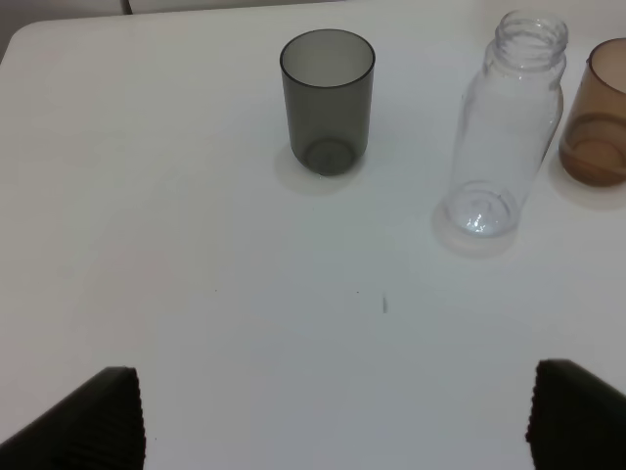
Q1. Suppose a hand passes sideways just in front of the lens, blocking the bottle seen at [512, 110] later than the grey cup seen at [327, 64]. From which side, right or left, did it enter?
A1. left

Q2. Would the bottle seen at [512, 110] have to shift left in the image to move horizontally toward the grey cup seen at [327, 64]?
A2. yes

